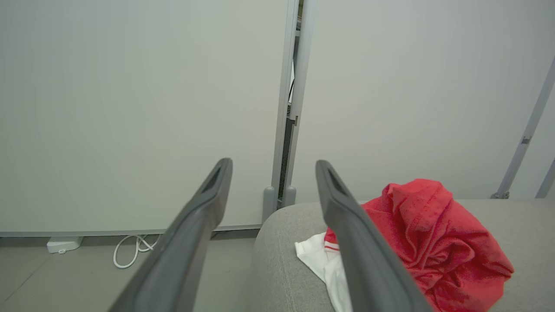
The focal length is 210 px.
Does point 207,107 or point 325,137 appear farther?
point 325,137

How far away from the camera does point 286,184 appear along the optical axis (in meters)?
0.785

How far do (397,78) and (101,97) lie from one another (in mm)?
908

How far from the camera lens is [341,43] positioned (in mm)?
638

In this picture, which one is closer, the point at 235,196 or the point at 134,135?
the point at 134,135

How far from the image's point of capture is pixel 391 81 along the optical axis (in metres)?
0.708

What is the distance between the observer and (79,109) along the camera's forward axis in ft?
1.879

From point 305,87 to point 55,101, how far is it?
708mm

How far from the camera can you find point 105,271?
2.162 feet

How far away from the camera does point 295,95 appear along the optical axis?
0.675 metres

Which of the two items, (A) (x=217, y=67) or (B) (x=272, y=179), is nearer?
(A) (x=217, y=67)

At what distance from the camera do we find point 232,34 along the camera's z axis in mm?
580

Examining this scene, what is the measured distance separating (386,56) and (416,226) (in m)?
0.630

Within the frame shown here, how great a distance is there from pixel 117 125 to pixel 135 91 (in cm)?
11.6

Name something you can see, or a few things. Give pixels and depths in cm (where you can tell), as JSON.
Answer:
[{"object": "white cable", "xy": [134, 251]}, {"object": "seat", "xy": [281, 260], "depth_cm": 34.7}, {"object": "clothing", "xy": [425, 234]}]

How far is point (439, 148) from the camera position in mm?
851

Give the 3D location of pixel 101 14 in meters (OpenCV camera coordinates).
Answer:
(-0.435, -0.351, 0.507)

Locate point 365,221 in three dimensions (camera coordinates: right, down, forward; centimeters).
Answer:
(3.0, 2.2, 7.0)
